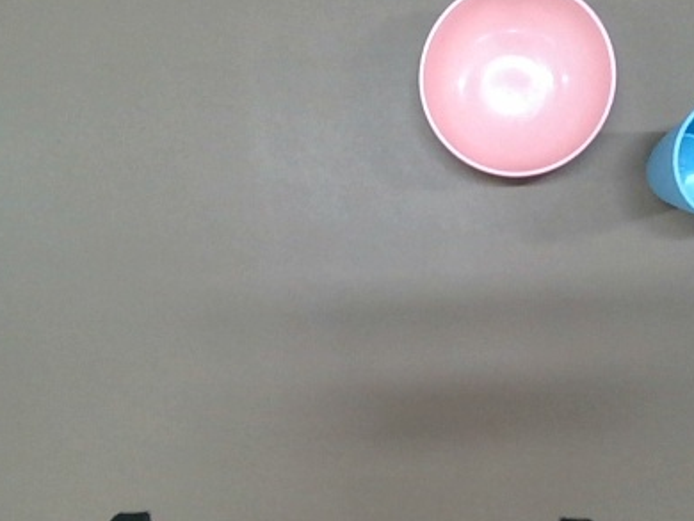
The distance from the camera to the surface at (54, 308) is 0.583 meters.
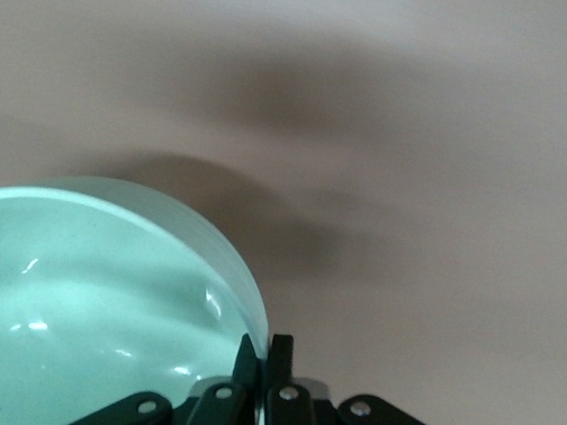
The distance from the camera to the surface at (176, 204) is 0.162 meters.
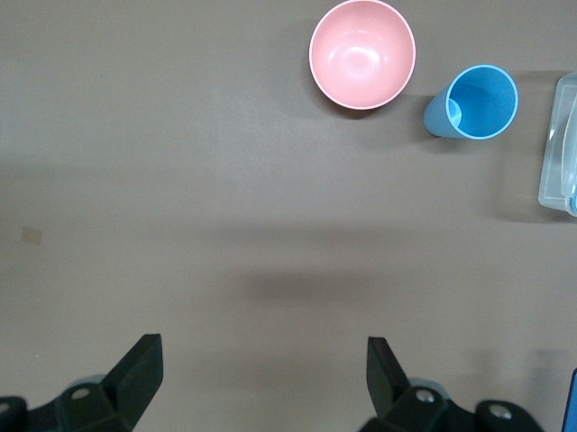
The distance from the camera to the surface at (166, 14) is 0.479 meters.
